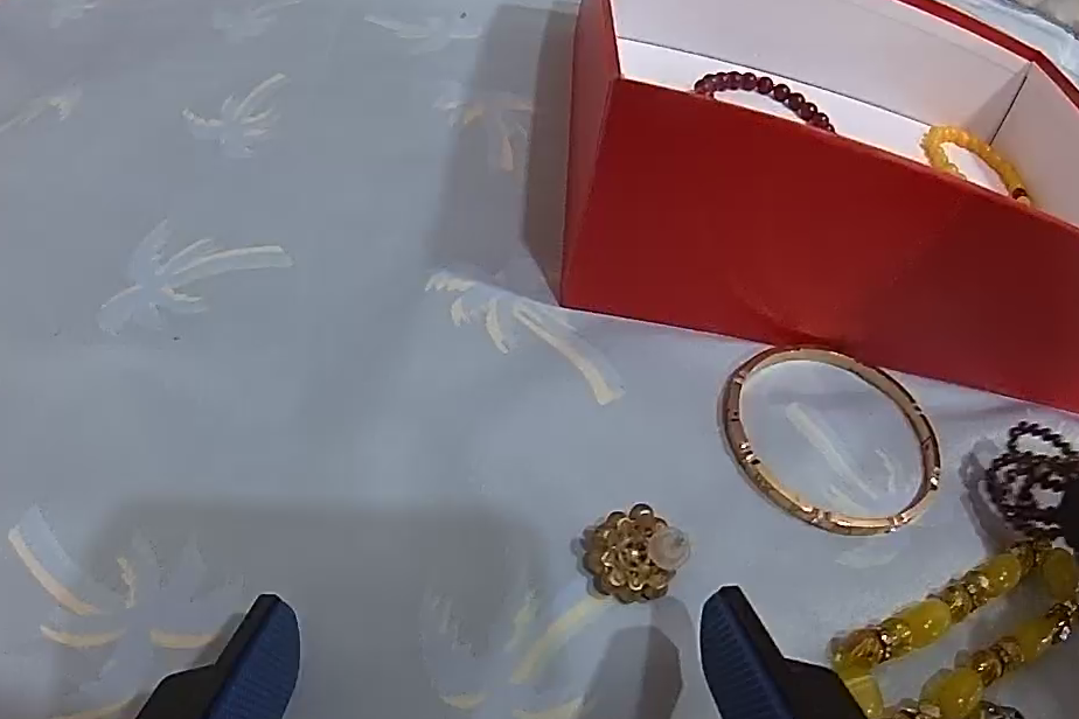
### Is the box near (x=867, y=259) closer to the image's left edge than to its right edge?
no

### The light blue cloth near (x=85, y=350) sits toward which compass direction, east or west, if this photo was taken with the camera level and looking south?
east

